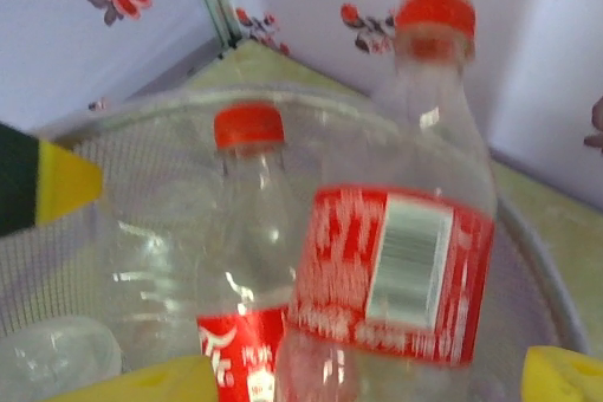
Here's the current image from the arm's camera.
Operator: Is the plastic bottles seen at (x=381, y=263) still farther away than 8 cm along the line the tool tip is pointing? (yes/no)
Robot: no
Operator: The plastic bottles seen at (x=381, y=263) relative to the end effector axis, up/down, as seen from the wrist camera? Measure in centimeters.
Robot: up by 0.1 cm
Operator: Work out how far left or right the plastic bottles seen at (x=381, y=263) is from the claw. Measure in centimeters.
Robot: right by 0.4 cm
